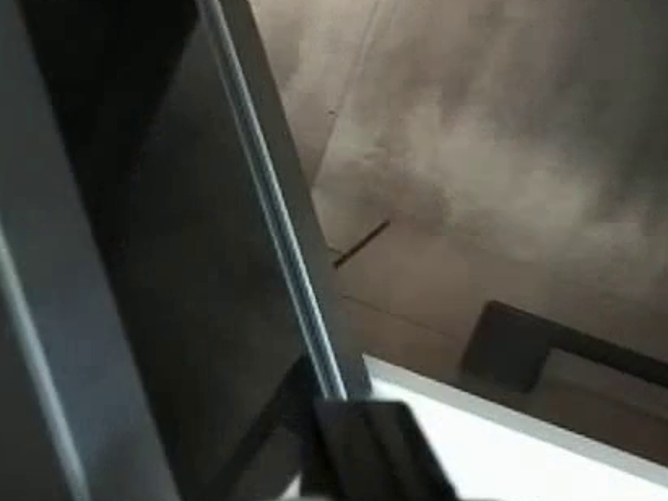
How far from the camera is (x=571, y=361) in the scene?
0.550 meters

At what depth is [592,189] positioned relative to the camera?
48.92 inches

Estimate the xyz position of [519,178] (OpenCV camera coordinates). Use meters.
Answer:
(0.180, -0.070, 1.251)

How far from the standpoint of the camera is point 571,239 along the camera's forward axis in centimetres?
125.1

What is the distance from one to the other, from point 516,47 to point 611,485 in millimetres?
851

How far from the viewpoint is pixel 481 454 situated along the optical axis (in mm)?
440

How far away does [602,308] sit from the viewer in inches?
49.31

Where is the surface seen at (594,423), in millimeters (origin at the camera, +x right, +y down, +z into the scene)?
(108, 74, 525)

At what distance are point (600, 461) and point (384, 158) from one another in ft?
2.779

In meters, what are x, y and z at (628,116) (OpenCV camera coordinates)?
(0.277, -0.126, 1.230)

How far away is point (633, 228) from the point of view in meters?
1.241

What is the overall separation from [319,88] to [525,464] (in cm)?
86.9

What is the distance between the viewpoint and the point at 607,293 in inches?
49.26

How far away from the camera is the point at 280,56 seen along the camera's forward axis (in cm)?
126.9

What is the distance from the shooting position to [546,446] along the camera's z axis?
0.438 m
